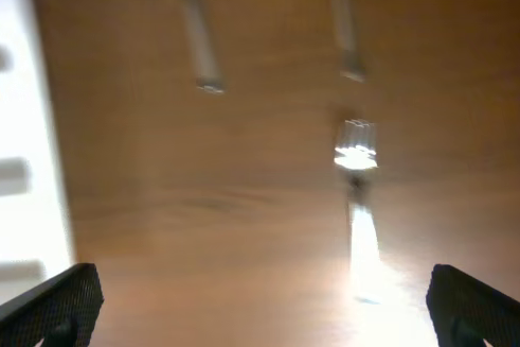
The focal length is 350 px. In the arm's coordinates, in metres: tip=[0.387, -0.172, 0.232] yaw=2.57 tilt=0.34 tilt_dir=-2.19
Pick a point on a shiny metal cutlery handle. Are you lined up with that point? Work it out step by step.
Shiny metal cutlery handle: at (208, 71)
Where the gripper would land: (257, 169)
Gap right in the image ≈ -0.047 m
Gap up in the image ≈ 0.093 m
Image right, in the arm's axes = (cos(yaw), sin(yaw)) = (cos(2.57), sin(2.57)) = (-0.841, 0.541)
Image up, in the arm's axes = (-sin(yaw), cos(yaw)) = (-0.541, -0.841)
Move = gap right · image right + gap up · image up = -0.047 · (-0.841, 0.541) + 0.093 · (-0.541, -0.841) = (-0.011, -0.104) m
Target = tip + move = (0.387, -0.172) + (-0.011, -0.104) = (0.376, -0.276) m
Length of the move = √((-0.011)² + (-0.104)²) = 0.105 m
Lined up (within 0.02 m)? 0.105 ≥ 0.02, so no
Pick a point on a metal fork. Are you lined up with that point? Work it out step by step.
Metal fork: at (354, 150)
Where the gripper would land: (257, 169)
Gap right in the image ≈ 0.094 m
Gap up in the image ≈ 0.020 m
Image right, in the arm's axes = (cos(yaw), sin(yaw)) = (cos(2.57), sin(2.57)) = (-0.841, 0.541)
Image up, in the arm's axes = (-sin(yaw), cos(yaw)) = (-0.541, -0.841)
Move = gap right · image right + gap up · image up = 0.094 · (-0.841, 0.541) + 0.020 · (-0.541, -0.841) = (-0.090, 0.034) m
Target = tip + move = (0.387, -0.172) + (-0.090, 0.034) = (0.297, -0.138) m
Length of the move = √((-0.090)² + 0.034²) = 0.096 m
Lined up (within 0.02 m)? 0.096 ≥ 0.02, so no
